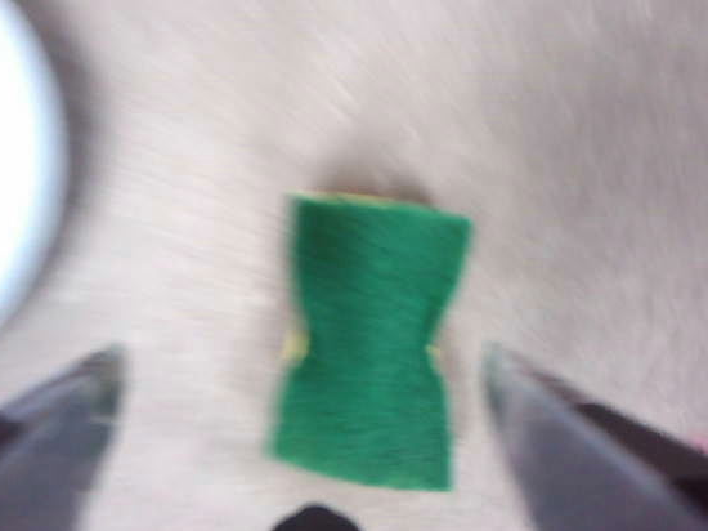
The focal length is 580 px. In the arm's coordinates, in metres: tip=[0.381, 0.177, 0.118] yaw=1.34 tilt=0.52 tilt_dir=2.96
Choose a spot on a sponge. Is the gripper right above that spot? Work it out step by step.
Sponge: pixel (377, 263)
Going straight down, the gripper lands at: (309, 349)
Offset right in the picture: about 0.024 m
Offset up in the picture: about 0.030 m
Picture right, in the arm's axes = (cos(yaw), sin(yaw)) = (cos(1.34), sin(1.34)) = (0.229, 0.973)
Picture up, in the arm's axes = (-sin(yaw), cos(yaw)) = (-0.973, 0.229)
Move = offset right * picture right + offset up * picture up = 0.024 * (0.229, 0.973) + 0.030 * (-0.973, 0.229) = (-0.024, 0.030) m
Target = tip + move = (0.381, 0.177) + (-0.024, 0.030) = (0.357, 0.207) m
Length of the move = sqrt((-0.024)^2 + 0.030^2) = 0.038 m
Lined up (within 0.02 m)? 0.038 >= 0.02, so no
